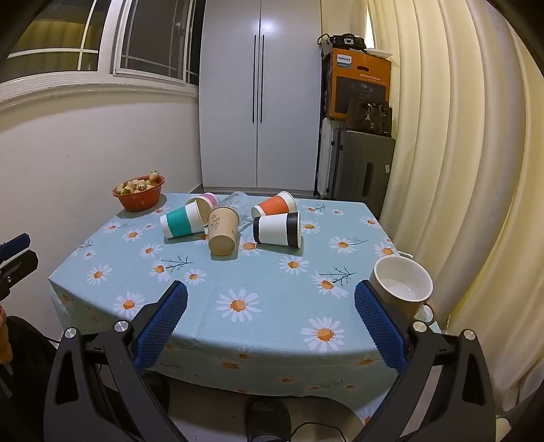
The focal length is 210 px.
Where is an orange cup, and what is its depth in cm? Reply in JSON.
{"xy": [282, 203], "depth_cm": 48.3}
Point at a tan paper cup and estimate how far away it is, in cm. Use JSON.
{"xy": [223, 220], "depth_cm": 40.3}
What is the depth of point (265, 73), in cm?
133.5
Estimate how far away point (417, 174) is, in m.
0.882
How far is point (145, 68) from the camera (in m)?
0.804
